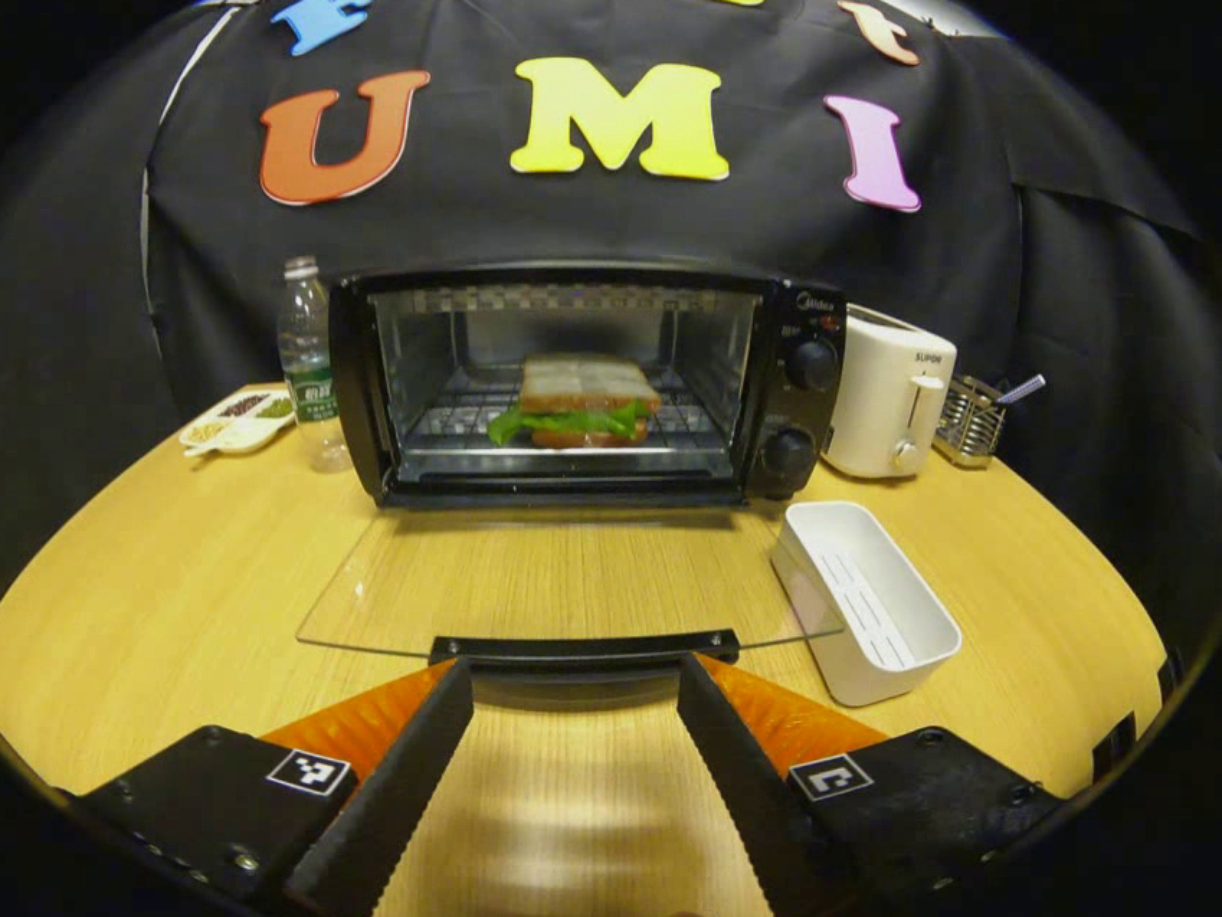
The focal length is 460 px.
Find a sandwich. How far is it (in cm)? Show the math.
Location: (589, 402)
Opposite edges: (518, 400), (659, 400)
Span in the image = 659 - 518 = 141 px
Actual span ≈ 9.5 cm
Depth = focal length · actual span / span in the image = 460 · 9.5 / 141 = 31.0 cm
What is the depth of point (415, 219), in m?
0.545
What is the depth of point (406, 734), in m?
0.090
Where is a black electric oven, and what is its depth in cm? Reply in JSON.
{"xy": [730, 334], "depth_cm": 28.8}
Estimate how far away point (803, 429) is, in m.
0.281
